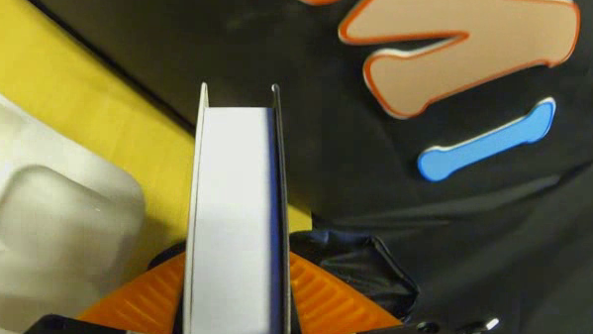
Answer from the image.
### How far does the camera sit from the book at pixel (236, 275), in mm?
102 millimetres.

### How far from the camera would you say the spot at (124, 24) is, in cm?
24.7 centimetres.

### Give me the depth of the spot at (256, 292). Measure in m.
0.099 metres.

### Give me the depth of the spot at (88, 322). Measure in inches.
2.6 inches.

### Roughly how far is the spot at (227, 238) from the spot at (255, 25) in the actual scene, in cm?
20.2 centimetres.

